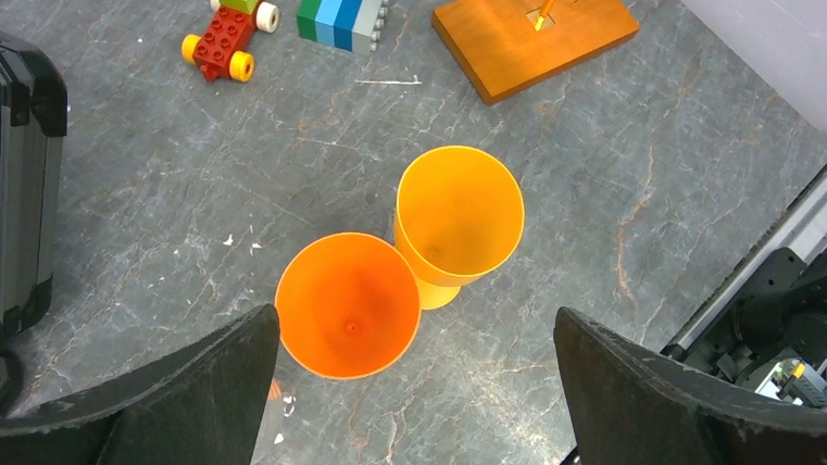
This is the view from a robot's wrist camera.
| forward gap from the gripper tips along the tool axis to the black case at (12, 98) | 15.7 cm. |
| L/R offset from the fingertips to the orange cup at (348, 301) | Left by 5.5 cm. |
| side offset from the jaws to the black case | Left by 22.7 cm. |
| gripper advance to level with the orange cup at (348, 301) | 12.1 cm. |
